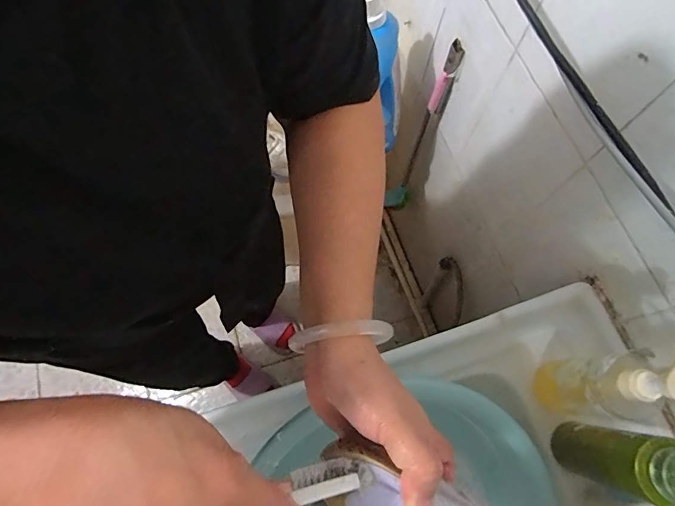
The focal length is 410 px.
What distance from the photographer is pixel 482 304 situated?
89.0cm

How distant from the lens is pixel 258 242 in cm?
68.4

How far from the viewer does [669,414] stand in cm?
50.1

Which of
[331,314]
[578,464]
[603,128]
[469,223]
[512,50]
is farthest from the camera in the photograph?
[469,223]

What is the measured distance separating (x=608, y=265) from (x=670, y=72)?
24.3 centimetres

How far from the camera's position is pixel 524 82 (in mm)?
598

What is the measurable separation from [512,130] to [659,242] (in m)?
0.292

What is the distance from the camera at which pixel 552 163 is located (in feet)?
1.928

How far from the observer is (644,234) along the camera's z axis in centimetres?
46.5

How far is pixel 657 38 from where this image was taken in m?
0.395

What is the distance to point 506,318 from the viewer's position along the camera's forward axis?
553 mm

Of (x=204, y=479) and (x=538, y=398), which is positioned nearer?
(x=204, y=479)

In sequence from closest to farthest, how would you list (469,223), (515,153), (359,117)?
1. (359,117)
2. (515,153)
3. (469,223)

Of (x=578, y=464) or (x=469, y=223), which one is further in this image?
(x=469, y=223)

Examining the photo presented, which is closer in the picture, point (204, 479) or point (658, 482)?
point (204, 479)

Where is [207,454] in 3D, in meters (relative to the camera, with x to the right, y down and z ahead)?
(-0.056, 0.087, 0.178)

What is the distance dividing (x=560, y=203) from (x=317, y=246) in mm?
455

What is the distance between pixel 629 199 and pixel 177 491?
0.534 metres

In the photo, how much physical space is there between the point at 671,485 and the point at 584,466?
0.160 m

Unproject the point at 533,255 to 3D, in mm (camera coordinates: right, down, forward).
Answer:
(335, 4, 684)

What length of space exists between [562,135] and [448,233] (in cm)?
46.2

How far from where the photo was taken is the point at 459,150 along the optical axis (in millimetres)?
845

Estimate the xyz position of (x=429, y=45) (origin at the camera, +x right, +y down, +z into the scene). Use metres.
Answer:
(0.189, -0.424, 0.826)
